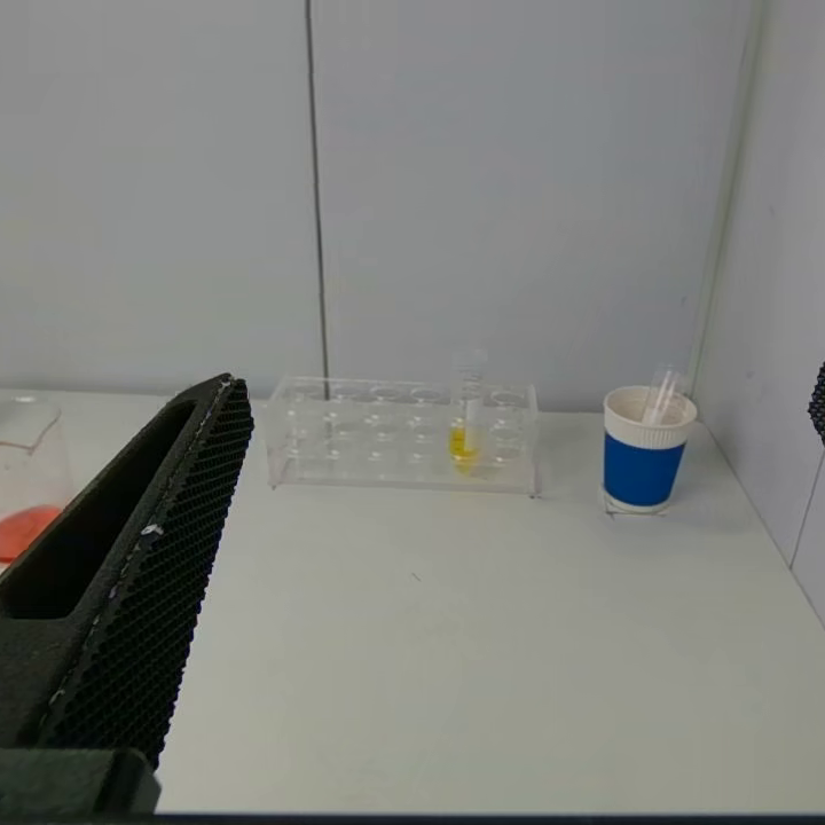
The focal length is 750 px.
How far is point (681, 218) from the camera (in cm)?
74.7
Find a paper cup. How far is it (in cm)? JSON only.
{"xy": [644, 445], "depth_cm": 60.8}
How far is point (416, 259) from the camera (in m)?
0.763
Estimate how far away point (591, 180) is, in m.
0.728
